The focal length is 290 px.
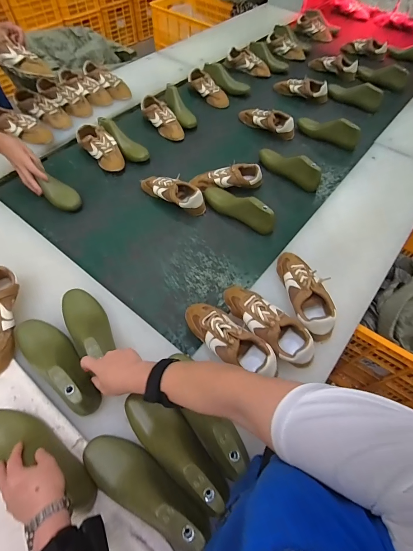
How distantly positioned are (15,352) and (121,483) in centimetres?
34.1

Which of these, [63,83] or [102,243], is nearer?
[102,243]

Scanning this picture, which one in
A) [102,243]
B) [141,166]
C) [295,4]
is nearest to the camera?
[102,243]

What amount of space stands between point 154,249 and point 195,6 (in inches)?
90.18

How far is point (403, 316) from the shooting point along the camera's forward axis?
0.761m

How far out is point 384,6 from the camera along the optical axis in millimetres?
1559

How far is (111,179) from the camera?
96.7 cm

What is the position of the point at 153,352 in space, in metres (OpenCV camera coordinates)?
(-0.116, 0.167, 0.635)

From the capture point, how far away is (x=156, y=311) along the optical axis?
2.371ft

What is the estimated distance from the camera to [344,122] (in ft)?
3.411

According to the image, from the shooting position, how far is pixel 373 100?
1212mm

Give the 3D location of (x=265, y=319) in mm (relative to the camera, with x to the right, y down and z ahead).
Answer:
(120, 90, 599)

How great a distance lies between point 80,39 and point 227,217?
1.364 meters

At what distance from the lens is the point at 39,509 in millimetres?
384

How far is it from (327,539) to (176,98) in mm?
1292

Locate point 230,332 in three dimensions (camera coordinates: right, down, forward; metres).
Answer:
(0.047, 0.112, 0.576)

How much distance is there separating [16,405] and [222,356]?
400mm

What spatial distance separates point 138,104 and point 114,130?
0.846ft

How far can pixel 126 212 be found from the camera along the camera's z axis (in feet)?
2.961

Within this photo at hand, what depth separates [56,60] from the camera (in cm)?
150.8

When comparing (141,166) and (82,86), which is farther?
(82,86)

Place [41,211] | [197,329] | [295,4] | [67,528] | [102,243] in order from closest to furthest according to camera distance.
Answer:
[67,528]
[197,329]
[102,243]
[41,211]
[295,4]

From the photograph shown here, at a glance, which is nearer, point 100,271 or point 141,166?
point 100,271
